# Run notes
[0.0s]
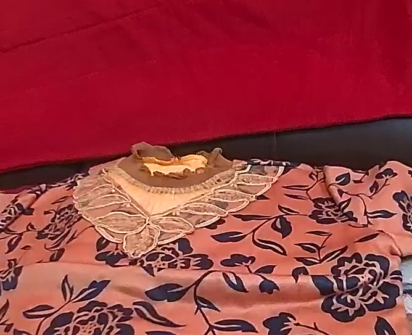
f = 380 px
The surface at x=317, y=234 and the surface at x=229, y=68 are 12.9 inches apart.
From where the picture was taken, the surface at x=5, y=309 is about 11.8 inches away.
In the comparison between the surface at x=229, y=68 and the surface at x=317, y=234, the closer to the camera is the surface at x=317, y=234.
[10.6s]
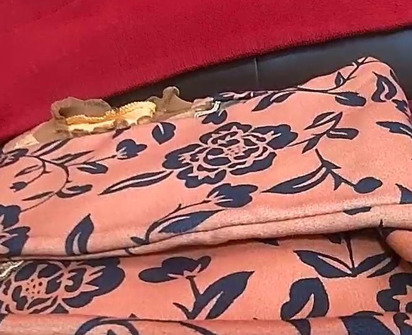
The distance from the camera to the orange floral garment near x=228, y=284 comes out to 5.5 inches.
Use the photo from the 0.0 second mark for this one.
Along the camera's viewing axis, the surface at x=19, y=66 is 25.9 inches out.
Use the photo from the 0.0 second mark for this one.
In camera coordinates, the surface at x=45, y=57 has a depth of 25.5 inches.
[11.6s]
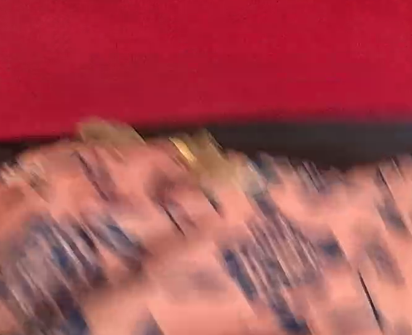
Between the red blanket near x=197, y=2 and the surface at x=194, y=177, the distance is 8.5 inches.
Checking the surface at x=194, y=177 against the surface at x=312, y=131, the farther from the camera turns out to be the surface at x=312, y=131.
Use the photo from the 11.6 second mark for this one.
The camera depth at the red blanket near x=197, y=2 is 15.7 inches.
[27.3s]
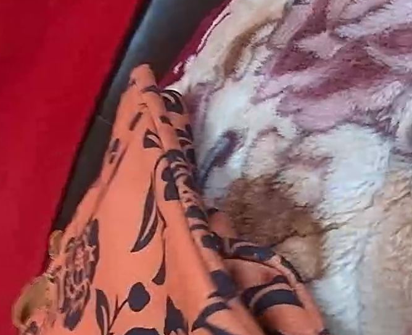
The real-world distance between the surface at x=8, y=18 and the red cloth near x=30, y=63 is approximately 3.5 inches.
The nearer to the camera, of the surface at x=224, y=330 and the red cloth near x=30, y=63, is the surface at x=224, y=330.
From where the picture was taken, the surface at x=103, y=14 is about 17.2 inches away.
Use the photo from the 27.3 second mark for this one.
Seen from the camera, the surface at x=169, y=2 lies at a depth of 16.2 inches.
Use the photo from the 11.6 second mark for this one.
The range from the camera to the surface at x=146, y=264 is 8.5 inches.
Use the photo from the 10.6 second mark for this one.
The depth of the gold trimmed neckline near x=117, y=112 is 14.4 inches.
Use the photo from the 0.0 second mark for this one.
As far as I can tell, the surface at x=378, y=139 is 20.2 inches from the camera.
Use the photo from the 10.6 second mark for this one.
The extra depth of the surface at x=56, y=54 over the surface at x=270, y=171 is 9.8 inches.
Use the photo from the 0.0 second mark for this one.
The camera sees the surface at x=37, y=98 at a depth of 25.2 inches.
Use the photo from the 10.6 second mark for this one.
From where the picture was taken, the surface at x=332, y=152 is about 7.2 inches away.
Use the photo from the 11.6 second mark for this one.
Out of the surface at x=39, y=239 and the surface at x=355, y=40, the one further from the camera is the surface at x=355, y=40.
